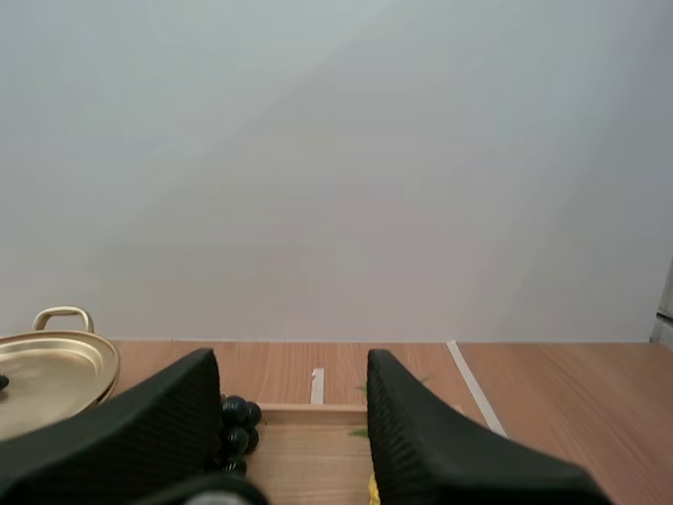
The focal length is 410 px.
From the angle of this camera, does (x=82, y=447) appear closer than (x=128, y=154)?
Yes

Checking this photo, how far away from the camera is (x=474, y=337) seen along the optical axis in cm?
51.8

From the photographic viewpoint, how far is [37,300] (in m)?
0.497

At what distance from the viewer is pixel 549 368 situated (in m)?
0.464

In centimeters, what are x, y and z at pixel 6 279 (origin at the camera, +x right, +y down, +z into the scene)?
(-40.2, 2.7, 48.8)

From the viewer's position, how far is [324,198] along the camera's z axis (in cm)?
45.7

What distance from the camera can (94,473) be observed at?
0.070 meters

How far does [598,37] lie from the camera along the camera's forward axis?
0.406 metres

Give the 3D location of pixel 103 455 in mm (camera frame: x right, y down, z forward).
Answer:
(-42, 36, 72)

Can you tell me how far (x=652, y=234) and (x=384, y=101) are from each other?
0.354 metres

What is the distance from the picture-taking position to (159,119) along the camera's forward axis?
427 mm

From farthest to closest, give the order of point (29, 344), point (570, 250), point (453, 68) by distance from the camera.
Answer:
point (570, 250) → point (453, 68) → point (29, 344)

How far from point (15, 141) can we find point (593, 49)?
24.14 inches

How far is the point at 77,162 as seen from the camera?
0.441 m

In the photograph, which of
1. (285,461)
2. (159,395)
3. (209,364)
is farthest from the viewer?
(285,461)

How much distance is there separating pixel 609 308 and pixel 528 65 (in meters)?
0.314

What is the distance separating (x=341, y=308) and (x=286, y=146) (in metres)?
0.202

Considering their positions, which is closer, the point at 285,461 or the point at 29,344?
the point at 285,461

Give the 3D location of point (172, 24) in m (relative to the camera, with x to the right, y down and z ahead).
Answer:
(-0.163, -0.228, 0.397)

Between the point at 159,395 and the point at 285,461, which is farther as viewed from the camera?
the point at 285,461

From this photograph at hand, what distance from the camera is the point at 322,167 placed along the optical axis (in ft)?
1.464

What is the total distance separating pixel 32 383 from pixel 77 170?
245 millimetres

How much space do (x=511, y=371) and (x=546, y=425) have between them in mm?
87
